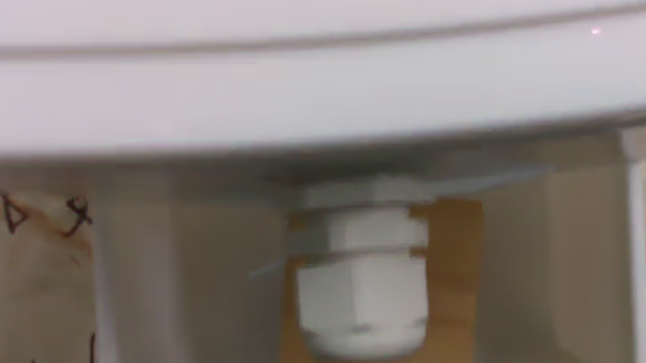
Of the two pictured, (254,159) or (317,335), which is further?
(317,335)

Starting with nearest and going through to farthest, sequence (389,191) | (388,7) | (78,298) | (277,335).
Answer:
1. (388,7)
2. (389,191)
3. (277,335)
4. (78,298)

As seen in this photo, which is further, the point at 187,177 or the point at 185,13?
the point at 187,177

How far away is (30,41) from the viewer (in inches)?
4.91

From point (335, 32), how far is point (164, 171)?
0.042 meters

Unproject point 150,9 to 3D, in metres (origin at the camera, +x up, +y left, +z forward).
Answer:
(0.025, 0.025, 0.123)

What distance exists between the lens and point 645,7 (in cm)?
11.6

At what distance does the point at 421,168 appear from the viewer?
14.5 centimetres

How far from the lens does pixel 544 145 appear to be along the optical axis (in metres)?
0.139

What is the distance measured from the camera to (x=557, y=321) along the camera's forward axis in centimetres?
29.8

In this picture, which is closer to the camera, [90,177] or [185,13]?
[185,13]

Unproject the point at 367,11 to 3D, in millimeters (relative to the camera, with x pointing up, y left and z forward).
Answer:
(25, -7, 120)

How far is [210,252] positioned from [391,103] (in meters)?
0.188

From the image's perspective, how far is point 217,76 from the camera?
12.2 centimetres

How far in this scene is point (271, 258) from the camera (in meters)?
0.300

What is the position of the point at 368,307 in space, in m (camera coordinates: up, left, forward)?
(-0.023, -0.008, 0.146)

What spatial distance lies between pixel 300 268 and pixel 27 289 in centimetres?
20.5

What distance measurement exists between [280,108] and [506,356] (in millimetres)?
183

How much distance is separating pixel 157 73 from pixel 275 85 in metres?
0.018

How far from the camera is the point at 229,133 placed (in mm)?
122

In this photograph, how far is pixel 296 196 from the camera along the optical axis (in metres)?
0.151

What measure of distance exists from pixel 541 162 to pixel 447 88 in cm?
5.4

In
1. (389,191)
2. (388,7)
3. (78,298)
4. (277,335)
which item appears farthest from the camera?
(78,298)
